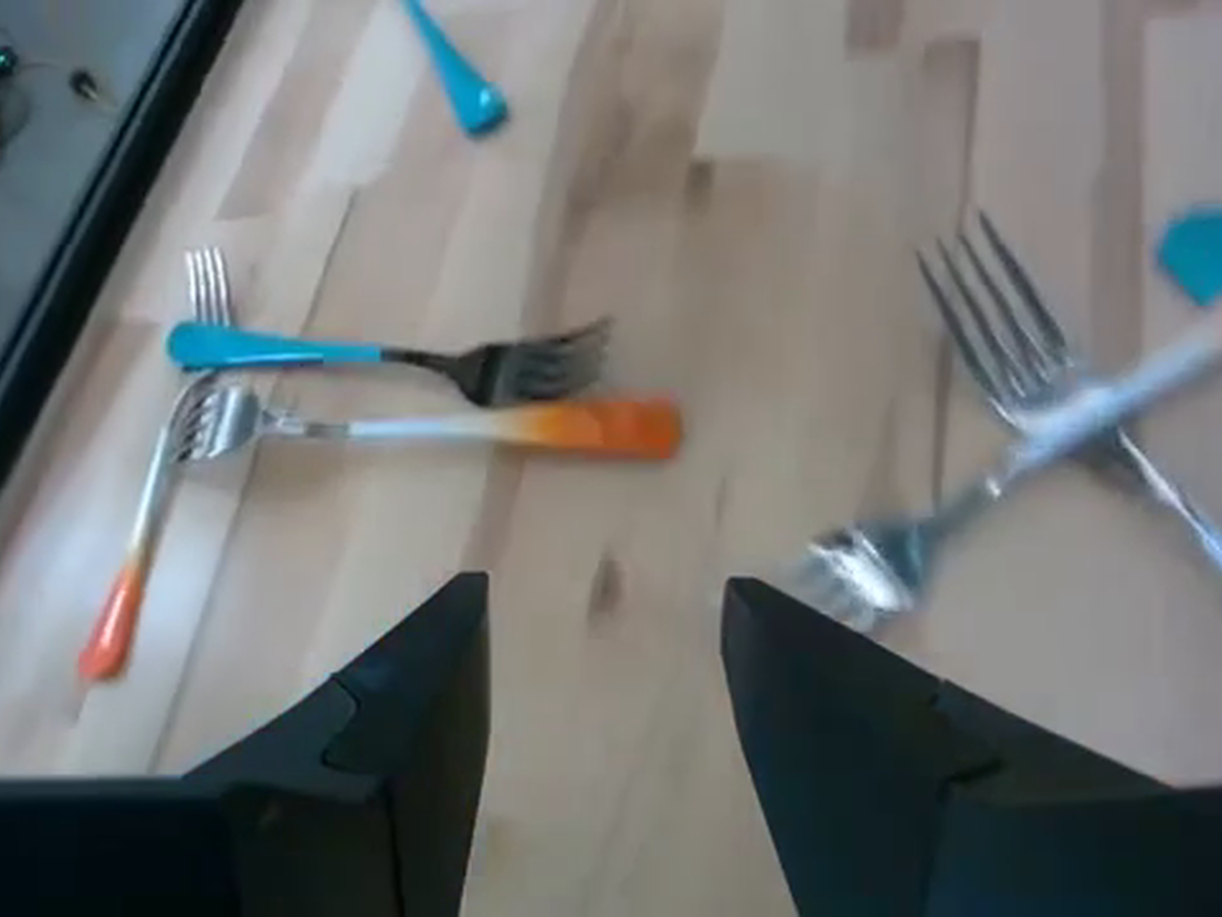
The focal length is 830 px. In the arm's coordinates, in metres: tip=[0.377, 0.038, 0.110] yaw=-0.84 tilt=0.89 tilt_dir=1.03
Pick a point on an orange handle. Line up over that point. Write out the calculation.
Orange handle: at (105, 650)
Going straight down, the gripper lands at: (740, 749)
Offset right in the image ≈ -0.217 m
Offset up in the image ≈ 0.045 m
Image right, in the arm's axes = (cos(yaw), sin(yaw)) = (cos(-0.84), sin(-0.84)) = (0.667, -0.745)
Image up, in the arm's axes = (-sin(yaw), cos(yaw)) = (0.745, 0.667)
Move = offset right · image right + offset up · image up = -0.217 · (0.667, -0.745) + 0.045 · (0.745, 0.667) = (-0.111, 0.192) m
Goal = tip + move = (0.377, 0.038) + (-0.111, 0.192) = (0.266, 0.230) m
Distance to move = √((-0.111)² + 0.192²) = 0.222 m
Lined up before the move (within 0.02 m)? 0.222 ≥ 0.02, so no
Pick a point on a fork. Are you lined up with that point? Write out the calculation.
Fork: at (540, 368)
Going straight down, the gripper lands at: (740, 749)
Offset right in the image ≈ -0.049 m
Offset up in the image ≈ 0.122 m
Image right, in the arm's axes = (cos(yaw), sin(yaw)) = (cos(-0.84), sin(-0.84)) = (0.667, -0.745)
Image up, in the arm's axes = (-sin(yaw), cos(yaw)) = (0.745, 0.667)
Move = offset right · image right + offset up · image up = -0.049 · (0.667, -0.745) + 0.122 · (0.745, 0.667) = (0.058, 0.118) m
Goal = tip + move = (0.377, 0.038) + (0.058, 0.118) = (0.435, 0.156) m
Distance to move = √(0.058² + 0.118²) = 0.131 m
Lined up (within 0.02 m)? 0.131 ≥ 0.02, so no
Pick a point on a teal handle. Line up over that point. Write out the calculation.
Teal handle: at (202, 345)
Going straight down, the gripper lands at: (740, 749)
Offset right in the image ≈ -0.194 m
Offset up in the image ≈ 0.166 m
Image right, in the arm's axes = (cos(yaw), sin(yaw)) = (cos(-0.84), sin(-0.84)) = (0.667, -0.745)
Image up, in the arm's axes = (-sin(yaw), cos(yaw)) = (0.745, 0.667)
Move = offset right · image right + offset up · image up = -0.194 · (0.667, -0.745) + 0.166 · (0.745, 0.667) = (-0.006, 0.255) m
Goal = tip + move = (0.377, 0.038) + (-0.006, 0.255) = (0.371, 0.293) m
Distance to move = √((-0.006)² + 0.255²) = 0.255 m
Lined up before the move (within 0.02 m)? 0.255 ≥ 0.02, so no
